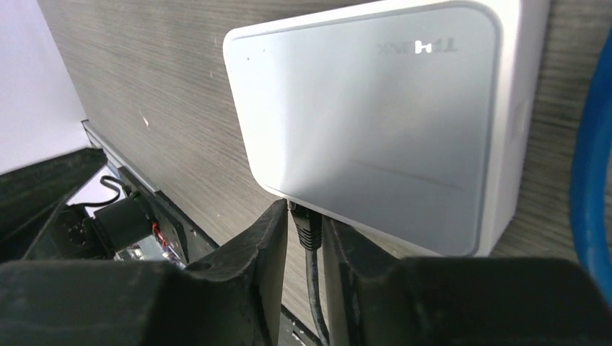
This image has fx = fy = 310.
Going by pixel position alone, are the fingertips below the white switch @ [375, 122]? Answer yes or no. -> Yes.
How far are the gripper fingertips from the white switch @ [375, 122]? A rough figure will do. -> Estimated at 8cm.
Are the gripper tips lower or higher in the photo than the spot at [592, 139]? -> The gripper tips are lower in the photo.
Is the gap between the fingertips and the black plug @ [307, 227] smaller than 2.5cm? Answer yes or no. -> Yes
